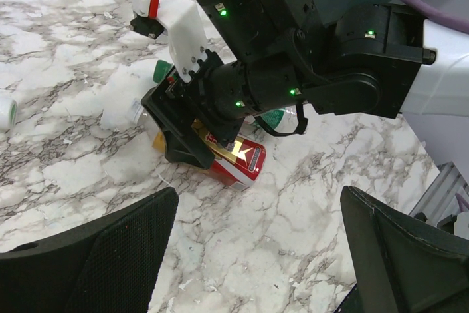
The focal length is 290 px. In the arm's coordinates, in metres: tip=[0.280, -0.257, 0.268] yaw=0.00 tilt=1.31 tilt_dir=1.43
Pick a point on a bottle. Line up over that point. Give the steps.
Bottle: at (2, 106)
Where the gripper would land: (168, 243)
Error right in the picture ≈ -0.195 m
Error up in the picture ≈ 0.131 m
Picture right, in the arm's axes = (cos(yaw), sin(yaw)) = (cos(0.00), sin(0.00)) = (1.000, 0.000)
Picture up, in the arm's axes = (-sin(yaw), cos(yaw)) = (0.000, 1.000)
Move = error right × picture right + error up × picture up = -0.195 × (1.000, 0.000) + 0.131 × (0.000, 1.000) = (-0.195, 0.131) m
New position = tip + move = (0.280, -0.257) + (-0.195, 0.131) = (0.085, -0.126) m
Length of the move = √((-0.195)² + 0.131²) = 0.235 m
Lined up to begin with (within 0.02 m)? 0.235 ≥ 0.02, so no
